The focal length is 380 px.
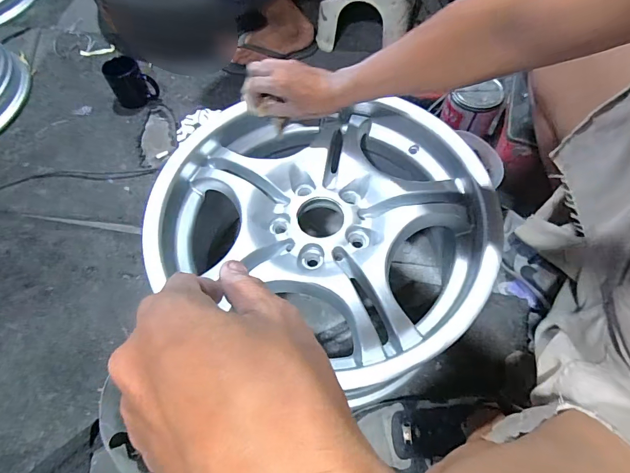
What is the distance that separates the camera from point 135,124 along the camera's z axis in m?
0.89

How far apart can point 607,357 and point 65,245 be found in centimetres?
85.9

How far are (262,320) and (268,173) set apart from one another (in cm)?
44.4

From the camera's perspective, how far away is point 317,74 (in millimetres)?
538

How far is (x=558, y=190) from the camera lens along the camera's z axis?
0.53 m

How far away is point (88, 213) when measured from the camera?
0.79m

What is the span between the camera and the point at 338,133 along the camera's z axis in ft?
2.14

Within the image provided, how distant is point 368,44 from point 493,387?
85.1 cm

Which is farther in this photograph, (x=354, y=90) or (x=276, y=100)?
(x=276, y=100)

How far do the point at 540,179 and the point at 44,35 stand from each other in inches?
50.04

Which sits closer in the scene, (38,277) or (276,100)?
(276,100)

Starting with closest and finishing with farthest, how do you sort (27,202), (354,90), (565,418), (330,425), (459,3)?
(330,425)
(565,418)
(459,3)
(354,90)
(27,202)

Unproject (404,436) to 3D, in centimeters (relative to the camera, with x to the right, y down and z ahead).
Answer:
(12.6, 27.9, 53.7)

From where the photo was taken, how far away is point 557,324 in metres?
0.47

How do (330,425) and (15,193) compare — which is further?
(15,193)

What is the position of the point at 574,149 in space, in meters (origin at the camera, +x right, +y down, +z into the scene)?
(0.312, -0.104, 0.463)

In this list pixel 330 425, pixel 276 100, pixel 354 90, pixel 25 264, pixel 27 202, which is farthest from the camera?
pixel 27 202

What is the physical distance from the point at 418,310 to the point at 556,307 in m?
0.22

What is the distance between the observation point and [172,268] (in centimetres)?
54.7

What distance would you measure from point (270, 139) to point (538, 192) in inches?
20.41

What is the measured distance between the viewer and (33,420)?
0.61 metres

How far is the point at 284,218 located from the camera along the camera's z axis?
556 millimetres

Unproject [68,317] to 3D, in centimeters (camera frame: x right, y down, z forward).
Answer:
(-43.7, 14.4, 68.1)
